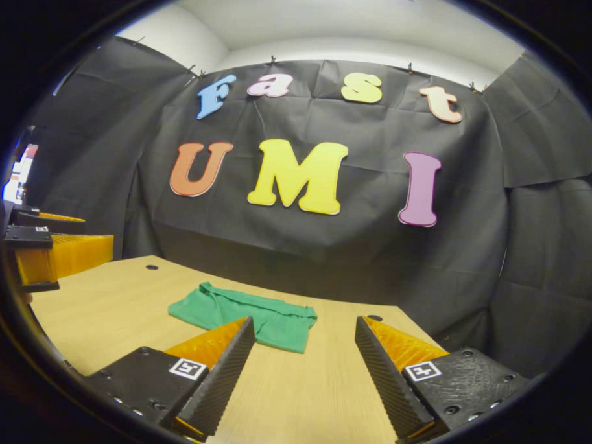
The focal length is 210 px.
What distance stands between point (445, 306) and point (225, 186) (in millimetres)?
1028

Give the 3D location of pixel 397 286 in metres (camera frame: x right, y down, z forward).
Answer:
(0.381, 0.273, 0.677)

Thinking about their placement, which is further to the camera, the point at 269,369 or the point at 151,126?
the point at 151,126

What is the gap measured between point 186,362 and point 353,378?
0.382 m

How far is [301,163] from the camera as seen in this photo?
2.472ft

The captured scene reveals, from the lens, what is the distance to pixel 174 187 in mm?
824

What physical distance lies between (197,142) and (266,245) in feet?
2.183

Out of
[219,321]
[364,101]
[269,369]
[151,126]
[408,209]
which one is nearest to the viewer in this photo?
[269,369]

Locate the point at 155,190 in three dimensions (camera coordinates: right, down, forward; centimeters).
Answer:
(-68.0, -18.0, 82.5)

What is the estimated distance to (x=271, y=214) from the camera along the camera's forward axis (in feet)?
2.447

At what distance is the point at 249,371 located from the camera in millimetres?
278

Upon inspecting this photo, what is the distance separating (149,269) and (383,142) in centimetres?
108.6

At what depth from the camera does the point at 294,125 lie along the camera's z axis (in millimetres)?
780

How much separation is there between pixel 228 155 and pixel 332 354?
884 mm

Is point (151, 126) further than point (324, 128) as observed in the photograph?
Yes

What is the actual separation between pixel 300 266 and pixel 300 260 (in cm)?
2.7

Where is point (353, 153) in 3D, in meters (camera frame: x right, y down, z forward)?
(0.211, -0.293, 0.720)

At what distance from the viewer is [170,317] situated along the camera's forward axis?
0.394 metres

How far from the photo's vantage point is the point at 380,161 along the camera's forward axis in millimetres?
695

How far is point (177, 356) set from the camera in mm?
72

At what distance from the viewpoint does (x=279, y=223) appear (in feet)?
2.411

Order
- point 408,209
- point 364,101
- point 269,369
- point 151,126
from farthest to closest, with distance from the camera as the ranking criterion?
point 151,126, point 364,101, point 408,209, point 269,369

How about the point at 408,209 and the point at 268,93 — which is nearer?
the point at 408,209
